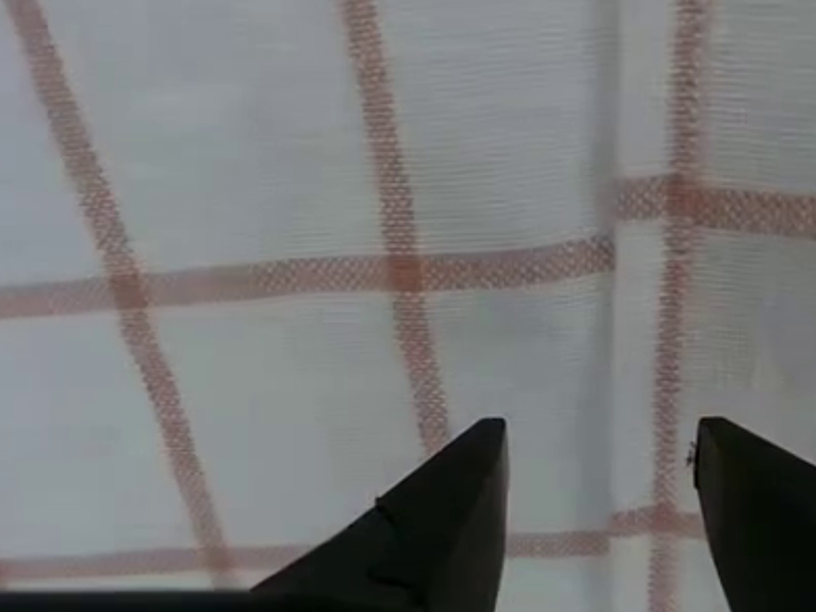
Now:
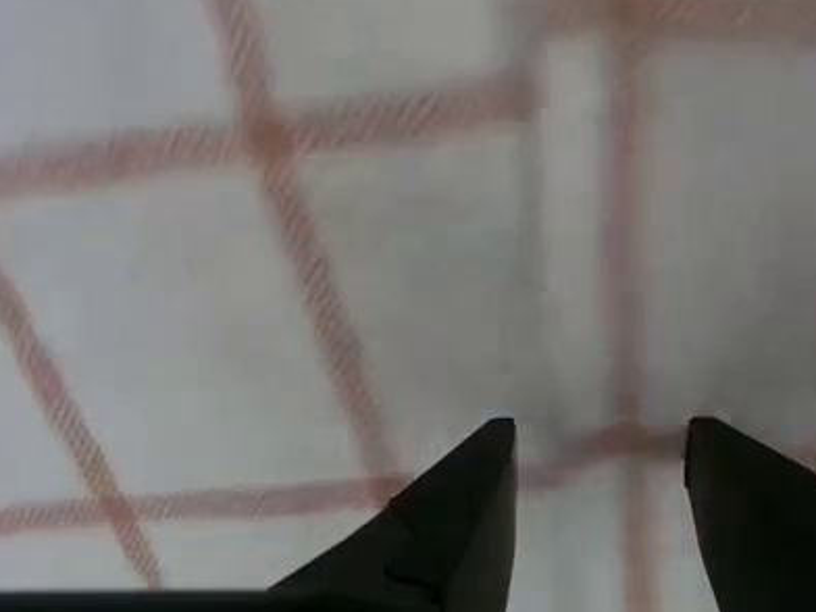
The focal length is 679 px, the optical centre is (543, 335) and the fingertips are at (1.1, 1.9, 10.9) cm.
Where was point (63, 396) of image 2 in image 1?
[191, 458]
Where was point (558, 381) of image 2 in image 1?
[612, 468]
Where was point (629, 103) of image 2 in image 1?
[683, 268]
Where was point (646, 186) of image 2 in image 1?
[691, 327]
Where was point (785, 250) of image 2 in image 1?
[794, 382]
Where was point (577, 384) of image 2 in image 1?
[626, 470]
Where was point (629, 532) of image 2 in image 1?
[659, 594]
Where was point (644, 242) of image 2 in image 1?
[687, 367]
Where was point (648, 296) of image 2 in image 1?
[687, 406]
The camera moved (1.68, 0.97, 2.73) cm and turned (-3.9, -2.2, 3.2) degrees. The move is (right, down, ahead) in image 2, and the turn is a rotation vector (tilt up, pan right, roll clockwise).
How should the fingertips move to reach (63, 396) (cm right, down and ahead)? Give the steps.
In image 1: (191, 458)
Lens distortion: small
With the camera's turn undone = (191, 458) rotated by (3.9, 2.2, -3.2) degrees = (233, 427)
Shift in x = 233 − 63 = 170 px
Pixels from centre = 233 − 543 = -310 px
Depth = (focal length × move right − pixels from centre × move ahead) ÷ shift = (679 × 1.68 − (-310) × 2.73) ÷ 170 = (1140.72 − (-846.3)) ÷ 170 = 1987.02 ÷ 170 = 11.7 cm
Right of the camera = (x − centre x) × depth ÷ focal length = (63 − 543) × 11.7 ÷ 679 = -8.3 cm
Down from the camera = (y − centre y) × depth ÷ focal length = (396 − 335) × 11.7 ÷ 679 = 1.1 cm
Offset = (right, down, depth) − fingertips = (-8.3, 1.1, 11.7) − (1.1, 1.9, 10.9) = (-9.4, -0.8, 0.8) cm
Would closing now pinch that exact spot? no
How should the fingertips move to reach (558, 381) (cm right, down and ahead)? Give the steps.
In image 1: (612, 468)
Lens distortion: small
With the camera's turn undone = (612, 468) rotated by (3.9, 2.2, -3.2) degrees = (644, 416)
Shift in x = 644 − 558 = 86 px
Pixels from centre = 644 − 543 = 101 px
Depth = (focal length × move right − pixels from centre × move ahead) ÷ shift = (679 × 1.68 − 101 × 2.73) ÷ 86 = (1140.72 − 275.73) ÷ 86 = 864.99 ÷ 86 = 10.1 cm
Right of the camera = (x − centre x) × depth ÷ focal length = (558 − 543) × 10.1 ÷ 679 = 0.2 cm
Down from the camera = (y − centre y) × depth ÷ focal length = (381 − 335) × 10.1 ÷ 679 = 0.7 cm
Offset = (right, down, depth) − fingertips = (0.2, 0.7, 10.1) − (1.1, 1.9, 10.9) = (-0.9, -1.2, -0.8) cm
Would closing now pinch that exact spot? maybe
